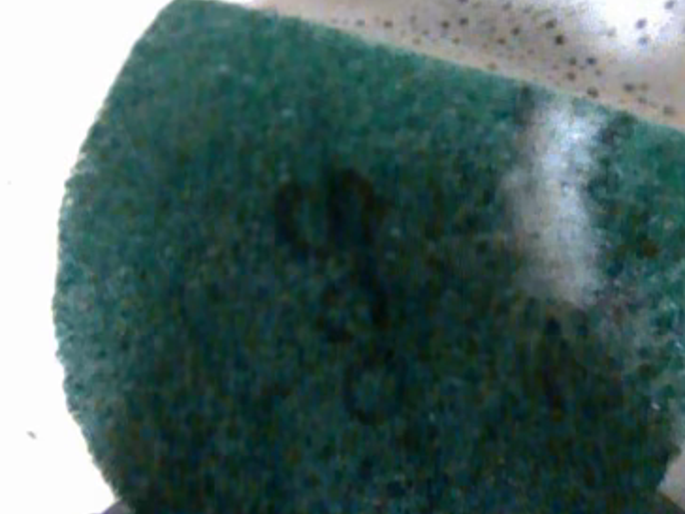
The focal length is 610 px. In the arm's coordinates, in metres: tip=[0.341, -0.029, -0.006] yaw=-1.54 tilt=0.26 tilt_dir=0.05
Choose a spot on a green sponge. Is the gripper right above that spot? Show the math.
Green sponge: pixel (414, 347)
Spot straight below the gripper: (390, 460)
Error right in the picture ≈ 0.003 m
Error up in the picture ≈ 0.029 m
Picture right, in the arm's axes = (cos(yaw), sin(yaw)) = (cos(-1.54), sin(-1.54)) = (0.031, -1.000)
Picture up, in the arm's axes = (-sin(yaw), cos(yaw)) = (1.000, 0.031)
Move = error right × picture right + error up × picture up = 0.003 × (0.031, -1.000) + 0.029 × (1.000, 0.031) = (0.029, -0.002) m
New position = tip + move = (0.341, -0.029) + (0.029, -0.002) = (0.370, -0.031) m
Length of the move = √(0.029² + (-0.002)²) = 0.029 m
Lined up (within 0.02 m)? 0.029 ≥ 0.02, so no
